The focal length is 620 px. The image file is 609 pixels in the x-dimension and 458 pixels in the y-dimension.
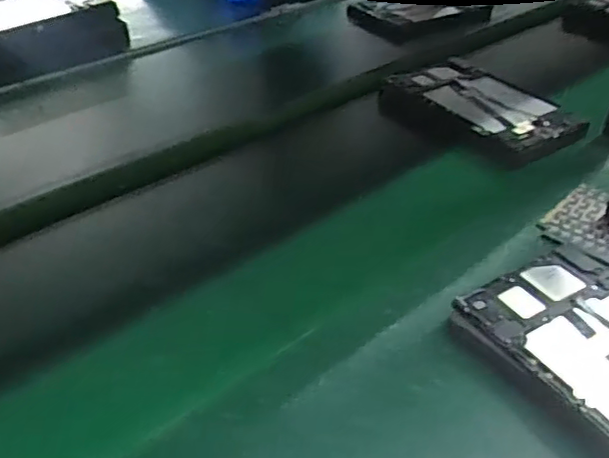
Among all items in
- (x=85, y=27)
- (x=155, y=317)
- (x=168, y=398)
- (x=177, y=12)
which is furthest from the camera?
(x=177, y=12)

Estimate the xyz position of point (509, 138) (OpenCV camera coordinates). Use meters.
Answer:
(0.238, -0.105, 0.716)

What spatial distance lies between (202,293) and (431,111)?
0.410 metres

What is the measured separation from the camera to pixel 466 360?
0.468m

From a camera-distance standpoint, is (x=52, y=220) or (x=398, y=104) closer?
(x=52, y=220)

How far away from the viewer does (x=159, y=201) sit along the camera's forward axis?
66.7 cm

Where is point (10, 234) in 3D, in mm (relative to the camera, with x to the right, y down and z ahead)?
(-293, 5, 616)

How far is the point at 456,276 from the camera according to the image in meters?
0.562

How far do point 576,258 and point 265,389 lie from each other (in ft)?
0.951

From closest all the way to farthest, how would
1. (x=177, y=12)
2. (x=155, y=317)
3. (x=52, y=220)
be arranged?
(x=155, y=317)
(x=52, y=220)
(x=177, y=12)

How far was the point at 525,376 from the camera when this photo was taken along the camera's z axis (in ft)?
1.459

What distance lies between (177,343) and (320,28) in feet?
2.537

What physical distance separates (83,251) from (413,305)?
32.4 centimetres

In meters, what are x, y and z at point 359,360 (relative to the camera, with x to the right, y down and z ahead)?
(0.043, 0.102, 0.481)

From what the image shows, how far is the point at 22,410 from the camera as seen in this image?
1.461 feet

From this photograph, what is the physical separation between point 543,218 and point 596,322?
0.159m

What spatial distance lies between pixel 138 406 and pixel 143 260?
180 mm

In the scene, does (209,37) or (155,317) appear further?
(209,37)

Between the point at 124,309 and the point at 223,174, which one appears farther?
the point at 223,174

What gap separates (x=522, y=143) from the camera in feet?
2.311

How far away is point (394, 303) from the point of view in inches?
21.06

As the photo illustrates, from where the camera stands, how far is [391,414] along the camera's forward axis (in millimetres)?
437

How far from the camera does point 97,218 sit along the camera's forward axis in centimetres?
64.4
